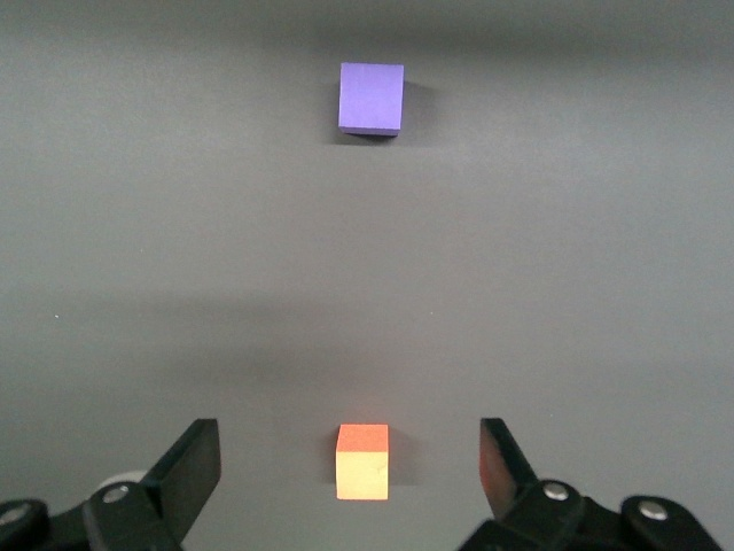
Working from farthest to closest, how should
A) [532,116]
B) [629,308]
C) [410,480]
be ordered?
[410,480]
[629,308]
[532,116]

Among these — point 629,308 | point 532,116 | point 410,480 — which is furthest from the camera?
point 410,480

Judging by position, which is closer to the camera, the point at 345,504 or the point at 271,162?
the point at 271,162

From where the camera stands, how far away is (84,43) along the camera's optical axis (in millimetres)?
480

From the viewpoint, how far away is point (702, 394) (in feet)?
1.76

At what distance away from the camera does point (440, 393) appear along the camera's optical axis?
1.791 ft

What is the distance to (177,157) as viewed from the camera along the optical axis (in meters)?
0.50

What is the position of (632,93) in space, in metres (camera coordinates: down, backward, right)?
(-0.197, -0.473, 0.282)

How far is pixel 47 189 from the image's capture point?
0.51 metres

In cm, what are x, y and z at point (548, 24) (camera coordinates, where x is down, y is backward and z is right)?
(-26.5, -46.2, 18.8)

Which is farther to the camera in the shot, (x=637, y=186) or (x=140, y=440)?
(x=140, y=440)

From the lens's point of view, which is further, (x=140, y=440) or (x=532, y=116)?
(x=140, y=440)

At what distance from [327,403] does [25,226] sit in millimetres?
418

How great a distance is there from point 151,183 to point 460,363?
41.9 centimetres

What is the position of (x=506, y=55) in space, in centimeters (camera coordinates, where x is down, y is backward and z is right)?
(-23.6, -46.9, 14.5)

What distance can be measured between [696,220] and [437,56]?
34.4cm

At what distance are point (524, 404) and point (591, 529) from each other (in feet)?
1.57

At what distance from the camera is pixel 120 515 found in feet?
0.33

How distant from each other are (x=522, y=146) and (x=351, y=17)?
22.9 cm

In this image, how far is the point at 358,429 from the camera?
21.54 inches

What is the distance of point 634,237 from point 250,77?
0.47 m

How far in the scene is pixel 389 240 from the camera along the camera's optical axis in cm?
51.1

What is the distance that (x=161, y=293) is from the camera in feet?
1.75
